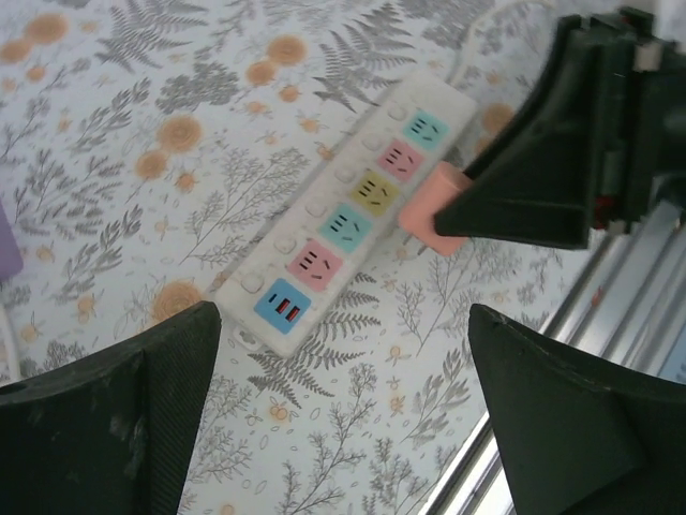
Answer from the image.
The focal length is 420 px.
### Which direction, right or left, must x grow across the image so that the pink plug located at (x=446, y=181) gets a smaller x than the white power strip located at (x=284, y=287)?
Left.

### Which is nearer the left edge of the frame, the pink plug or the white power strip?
The white power strip.

